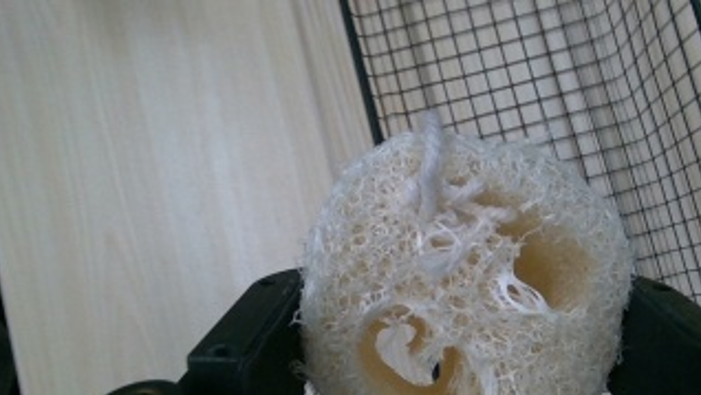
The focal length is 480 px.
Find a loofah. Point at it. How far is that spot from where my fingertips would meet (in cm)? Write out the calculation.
Where the fingertips would meet: pixel (447, 292), depth ≈ 11.2 cm
Loofah: pixel (466, 268), depth ≈ 6.8 cm
Ahead = object depth - fingertip depth = 6.8 - 11.2 = -4.4 cm
Right of the fingertips ≈ -0.1 cm
Down from the fingertips ≈ -0.6 cm
Distance = √(ahead² + right² + down²) = √((-4.4)² + (-0.1)² + (-0.6)²) = 4.4 cm
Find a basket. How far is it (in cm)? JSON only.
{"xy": [580, 76], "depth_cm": 28.0}
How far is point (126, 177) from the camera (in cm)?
28.7
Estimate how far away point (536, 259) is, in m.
0.070
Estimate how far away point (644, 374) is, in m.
0.077
